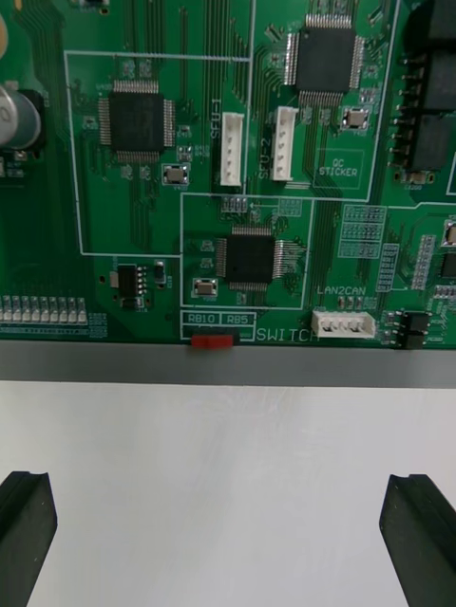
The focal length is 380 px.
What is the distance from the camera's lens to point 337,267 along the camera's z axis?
0.079 metres

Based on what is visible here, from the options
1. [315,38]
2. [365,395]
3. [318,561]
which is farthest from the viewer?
[318,561]

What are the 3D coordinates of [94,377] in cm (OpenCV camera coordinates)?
(-3.0, 1.7, 8.7)

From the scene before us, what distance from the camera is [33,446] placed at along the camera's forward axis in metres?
0.258

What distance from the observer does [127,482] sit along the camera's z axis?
0.881ft

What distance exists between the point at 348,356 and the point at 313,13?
0.067 meters

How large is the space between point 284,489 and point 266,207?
25.3 centimetres

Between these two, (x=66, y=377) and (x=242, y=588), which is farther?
(x=242, y=588)

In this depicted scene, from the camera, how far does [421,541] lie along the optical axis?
0.079m

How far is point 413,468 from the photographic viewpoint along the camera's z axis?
0.862 feet

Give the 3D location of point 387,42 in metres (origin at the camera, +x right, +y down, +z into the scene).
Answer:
(0.029, -0.046, 0.065)

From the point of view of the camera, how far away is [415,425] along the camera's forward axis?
0.252 meters

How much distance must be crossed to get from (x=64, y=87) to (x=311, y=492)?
0.287 m

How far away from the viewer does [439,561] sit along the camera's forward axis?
72 mm

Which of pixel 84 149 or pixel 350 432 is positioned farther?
pixel 350 432

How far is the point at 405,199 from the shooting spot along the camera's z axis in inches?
2.92

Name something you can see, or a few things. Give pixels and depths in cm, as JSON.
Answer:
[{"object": "board", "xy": [228, 189], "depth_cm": 7.3}]

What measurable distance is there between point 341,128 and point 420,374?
0.192 ft
